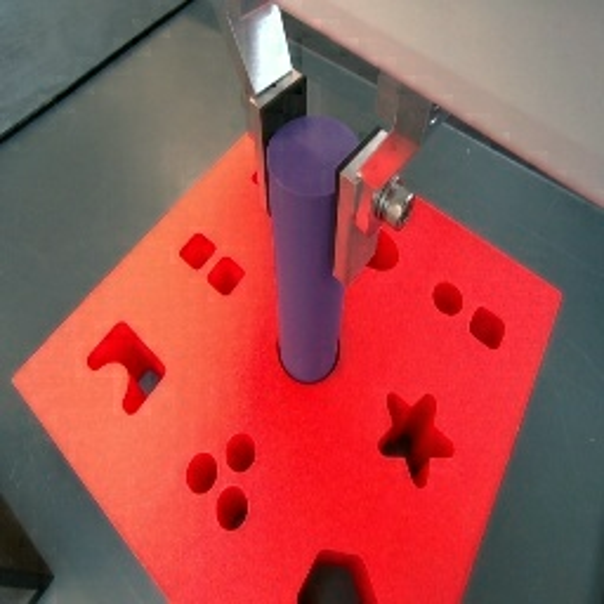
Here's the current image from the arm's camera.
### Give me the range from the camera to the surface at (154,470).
approx. 17.8 centimeters

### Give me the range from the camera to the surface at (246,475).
approx. 17.7 centimeters

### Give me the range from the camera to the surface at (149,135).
approx. 34.0 centimeters

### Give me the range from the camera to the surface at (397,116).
approx. 10.6 centimeters

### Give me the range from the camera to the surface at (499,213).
approx. 31.1 centimeters

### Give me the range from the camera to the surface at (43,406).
approx. 19.1 centimeters

